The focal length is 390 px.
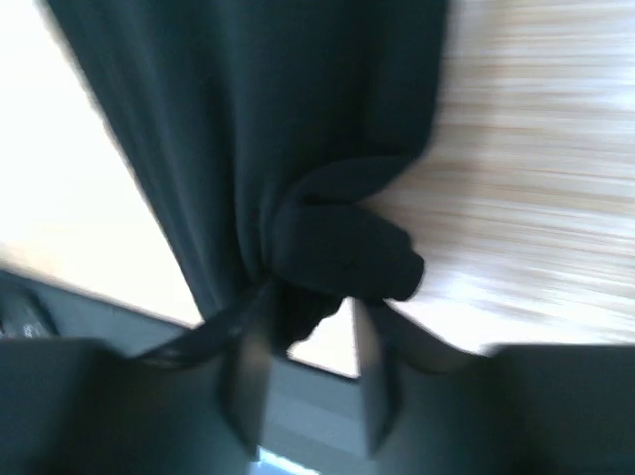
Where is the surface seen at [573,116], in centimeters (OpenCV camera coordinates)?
(6.4, -3.0, 9.7)

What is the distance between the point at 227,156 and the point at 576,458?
0.444 feet

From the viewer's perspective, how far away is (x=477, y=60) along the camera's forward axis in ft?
0.324

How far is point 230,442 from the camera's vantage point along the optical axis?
78mm

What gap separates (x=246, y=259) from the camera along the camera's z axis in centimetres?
16.0

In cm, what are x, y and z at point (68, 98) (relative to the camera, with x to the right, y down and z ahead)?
(-11.0, -6.2, 17.2)

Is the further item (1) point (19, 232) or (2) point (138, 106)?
(1) point (19, 232)

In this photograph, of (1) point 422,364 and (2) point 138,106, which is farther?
(2) point 138,106

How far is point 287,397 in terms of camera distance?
0.757 feet

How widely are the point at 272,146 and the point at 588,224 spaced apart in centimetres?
9.7

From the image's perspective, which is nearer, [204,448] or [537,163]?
[204,448]

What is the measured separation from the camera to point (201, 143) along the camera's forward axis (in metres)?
0.145

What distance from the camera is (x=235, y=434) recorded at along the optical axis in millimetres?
82

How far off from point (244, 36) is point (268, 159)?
0.038 meters

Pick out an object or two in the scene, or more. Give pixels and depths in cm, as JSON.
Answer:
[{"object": "desk", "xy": [539, 198], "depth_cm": 11.1}]

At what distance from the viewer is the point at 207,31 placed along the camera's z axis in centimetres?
12.3

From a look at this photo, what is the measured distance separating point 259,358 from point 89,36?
0.134 m

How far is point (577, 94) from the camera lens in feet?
0.308
